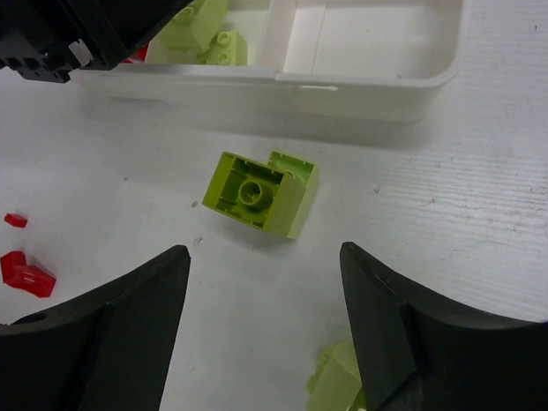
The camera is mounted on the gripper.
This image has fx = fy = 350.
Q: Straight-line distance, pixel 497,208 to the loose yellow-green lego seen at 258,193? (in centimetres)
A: 13.3 cm
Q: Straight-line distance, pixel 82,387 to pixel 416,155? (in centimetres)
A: 20.0 cm
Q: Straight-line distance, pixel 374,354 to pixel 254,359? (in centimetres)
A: 14.2 cm
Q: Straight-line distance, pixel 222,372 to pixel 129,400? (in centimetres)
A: 15.1 cm
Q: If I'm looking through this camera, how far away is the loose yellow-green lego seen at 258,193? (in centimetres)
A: I'd estimate 18.5 cm.
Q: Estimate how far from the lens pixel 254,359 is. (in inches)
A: About 8.8 in.
